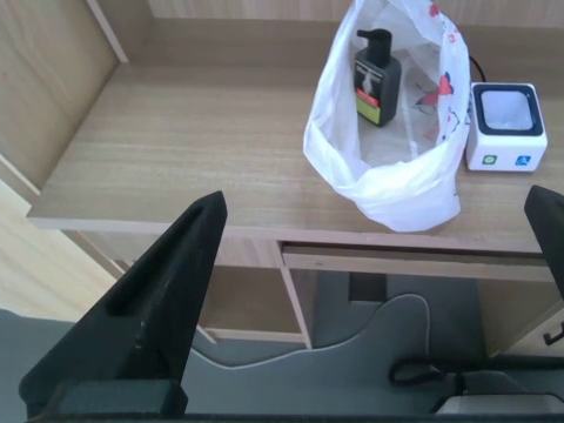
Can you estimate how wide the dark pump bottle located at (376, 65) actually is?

around 64 mm

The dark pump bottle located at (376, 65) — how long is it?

around 130 mm

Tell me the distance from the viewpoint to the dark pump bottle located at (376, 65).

around 522 mm

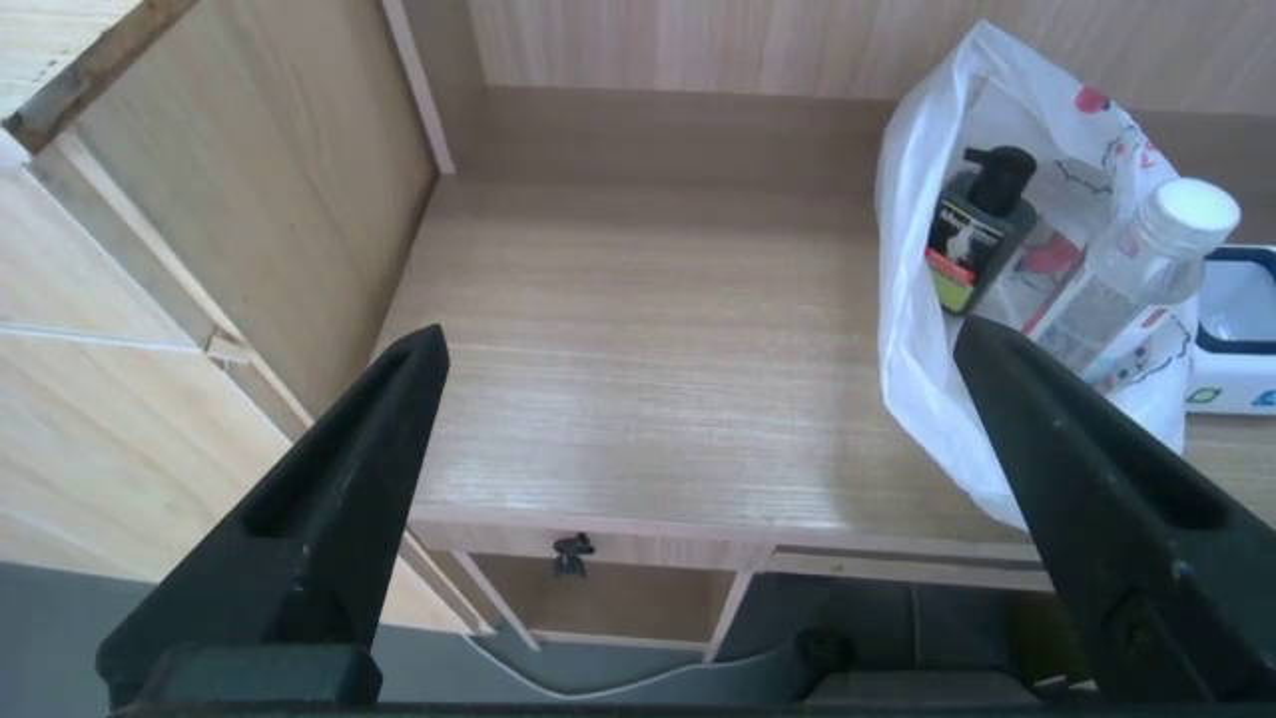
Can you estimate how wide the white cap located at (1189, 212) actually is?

around 39 mm

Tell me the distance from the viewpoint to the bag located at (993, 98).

around 507 mm

